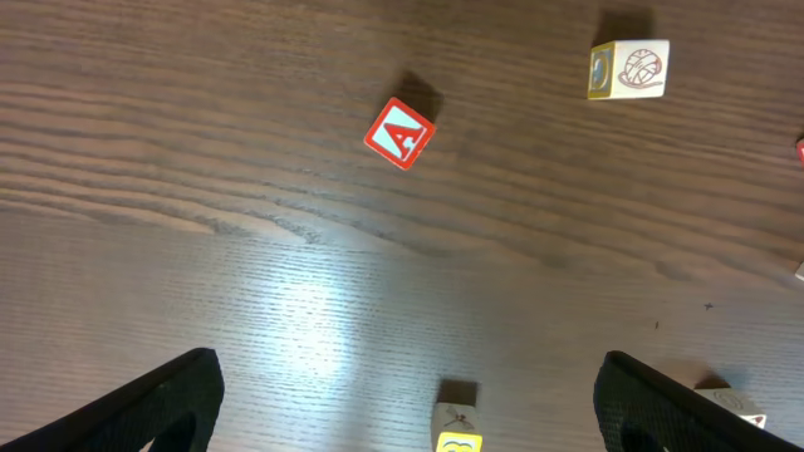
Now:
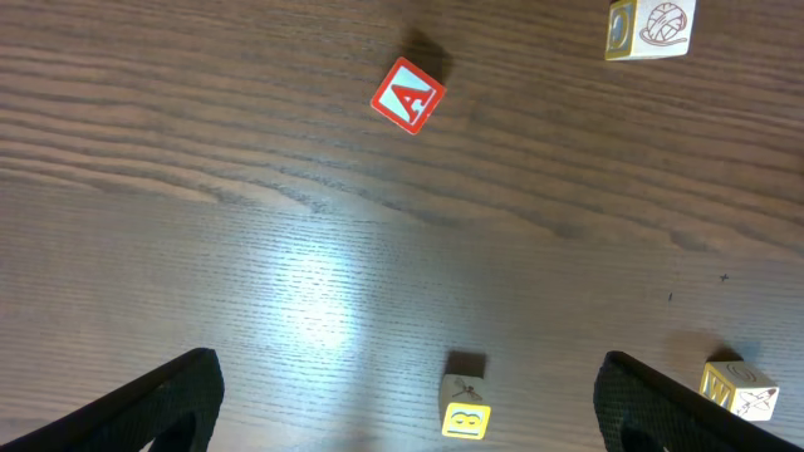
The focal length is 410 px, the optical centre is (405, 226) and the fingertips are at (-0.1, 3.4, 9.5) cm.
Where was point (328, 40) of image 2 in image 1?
[324, 79]
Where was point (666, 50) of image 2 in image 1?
[643, 92]
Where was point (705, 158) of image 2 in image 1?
[686, 192]
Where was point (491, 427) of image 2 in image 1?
out of view
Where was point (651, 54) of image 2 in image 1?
[630, 96]
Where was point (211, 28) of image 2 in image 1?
[212, 67]
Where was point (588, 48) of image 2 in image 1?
[571, 88]
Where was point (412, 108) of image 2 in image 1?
[404, 145]
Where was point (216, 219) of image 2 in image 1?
[212, 249]
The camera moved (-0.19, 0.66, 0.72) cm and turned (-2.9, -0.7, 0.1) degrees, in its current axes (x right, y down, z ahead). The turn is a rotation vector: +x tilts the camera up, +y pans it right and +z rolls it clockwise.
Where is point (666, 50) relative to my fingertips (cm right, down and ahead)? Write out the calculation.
Same point in image 1: (643, 92)
Lens distortion: small, but the point shifts too little to triangulate reliably
Estimated depth ≈ 20.9 cm
Right of the camera ≈ 13.5 cm
Down from the camera ≈ -9.1 cm
From the fingertips = (right, down, depth) - fingertips = (13.5, -9.1, 20.9) - (-0.1, 3.4, 9.5) = (13.6, -12.5, 11.4) cm
Between the fingers? no
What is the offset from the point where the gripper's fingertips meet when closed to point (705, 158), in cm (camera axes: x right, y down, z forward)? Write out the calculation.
Same point in image 1: (686, 192)
Lens distortion: small
Without the rotation = (686, 192) rotated by (2.9, 0.7, -0.1) degrees = (695, 170)
Disparity in y = 170 - 158 = 12 px
Pixels from centre = 170 - 226 = -56 px
Depth = (focal length · move down - pixels from centre · move ahead) / disparity = (410 · 0.66 - (-56) · 0.72) / 12 = (270.6 - (-40.32)) / 12 = 310.92 / 12 = 25.9 cm
Right of the camera ≈ 19.2 cm
Down from the camera ≈ -4.3 cm
From the fingertips = (right, down, depth) - fingertips = (19.2, -4.3, 25.9) - (-0.1, 3.4, 9.5) = (19.3, -7.7, 16.4) cm
Between the fingers? no
